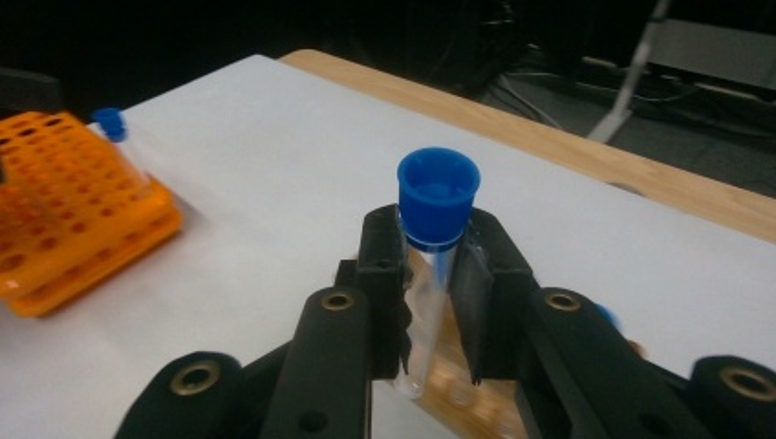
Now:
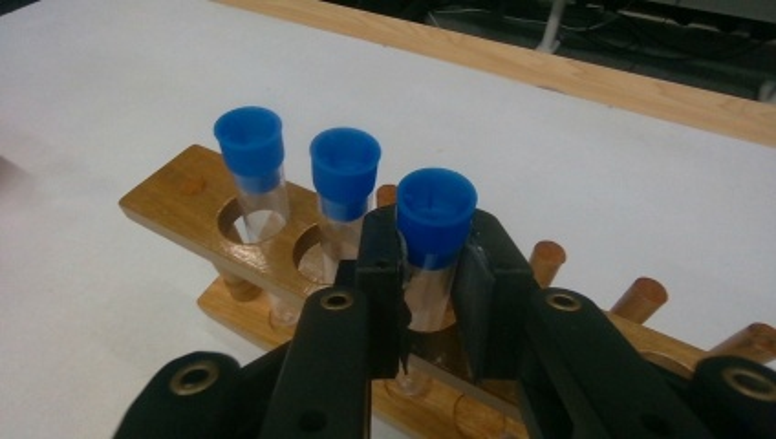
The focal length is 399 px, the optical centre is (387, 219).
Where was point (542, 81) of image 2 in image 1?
[619, 178]
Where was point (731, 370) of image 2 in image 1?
on the gripper
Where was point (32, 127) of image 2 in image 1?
[209, 183]
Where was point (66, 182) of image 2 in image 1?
[238, 231]
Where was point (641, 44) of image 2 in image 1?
[719, 119]
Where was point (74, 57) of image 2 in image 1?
[234, 126]
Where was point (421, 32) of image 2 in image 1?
[510, 121]
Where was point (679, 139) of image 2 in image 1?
[747, 250]
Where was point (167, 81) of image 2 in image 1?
[306, 153]
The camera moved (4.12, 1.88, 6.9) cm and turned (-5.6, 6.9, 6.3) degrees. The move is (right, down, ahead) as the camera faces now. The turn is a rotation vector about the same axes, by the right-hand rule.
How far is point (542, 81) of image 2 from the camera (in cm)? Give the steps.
Same point in image 1: (619, 178)
Lens distortion: small
With the camera's turn undone = (619, 178) rotated by (5.6, -6.9, -6.3) degrees = (554, 120)
Parallax in y = 120 - 81 = 39 px
Pixels from centre = 120 - 219 = -99 px
Depth = (focal length * move down - pixels from centre * move ahead) / parallax = (399 * 1.88 - (-99) * 6.9) / 39 = (750.12 - (-683.1)) / 39 = 1433.22 / 39 = 36.7 cm
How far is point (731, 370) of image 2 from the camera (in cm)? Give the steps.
Same point in image 1: it moves with the camera, so can't triangulate
Estimated depth: about 5.6 cm
